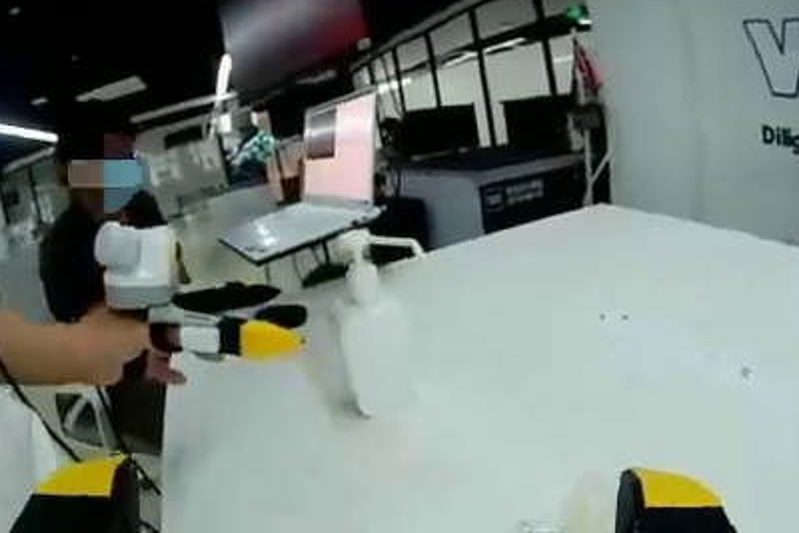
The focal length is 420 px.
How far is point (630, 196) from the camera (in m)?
2.45
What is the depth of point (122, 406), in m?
0.87
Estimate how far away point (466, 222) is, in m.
2.55
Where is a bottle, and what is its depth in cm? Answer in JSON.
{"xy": [372, 316], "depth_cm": 41.2}
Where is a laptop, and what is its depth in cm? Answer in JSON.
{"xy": [336, 202], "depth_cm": 90.4}
